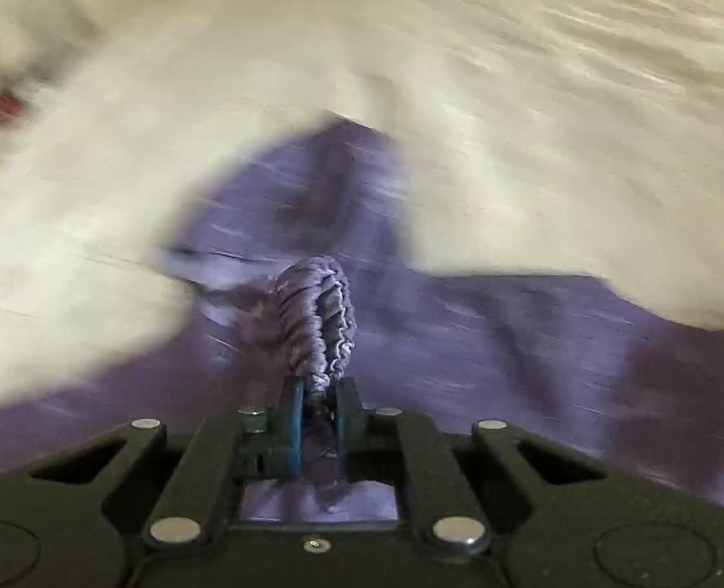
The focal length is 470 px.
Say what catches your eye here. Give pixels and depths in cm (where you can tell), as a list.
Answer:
- ribbed sleeve cuff (314, 321)
- hoodie (508, 359): 27.6 cm

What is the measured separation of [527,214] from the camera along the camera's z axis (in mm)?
356

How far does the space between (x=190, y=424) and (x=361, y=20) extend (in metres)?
0.655

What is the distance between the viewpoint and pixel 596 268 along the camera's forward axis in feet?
1.003

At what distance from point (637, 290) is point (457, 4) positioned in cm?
55.7

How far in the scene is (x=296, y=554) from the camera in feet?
0.179

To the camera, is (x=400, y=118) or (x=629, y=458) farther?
(x=400, y=118)

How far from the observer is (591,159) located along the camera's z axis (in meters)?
0.363

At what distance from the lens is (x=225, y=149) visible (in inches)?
21.74

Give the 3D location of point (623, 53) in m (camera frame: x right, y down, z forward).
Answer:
(0.302, -0.265, 0.434)

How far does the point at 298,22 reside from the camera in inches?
29.83

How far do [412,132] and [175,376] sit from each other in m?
0.322

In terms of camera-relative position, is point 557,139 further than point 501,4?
No

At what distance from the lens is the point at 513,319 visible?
0.288m

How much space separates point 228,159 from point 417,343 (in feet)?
1.161

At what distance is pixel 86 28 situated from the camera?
138.4 centimetres

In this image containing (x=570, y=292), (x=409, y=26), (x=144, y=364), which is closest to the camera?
(x=570, y=292)

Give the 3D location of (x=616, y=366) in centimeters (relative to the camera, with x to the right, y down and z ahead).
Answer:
(14.6, 4.2, 24.6)
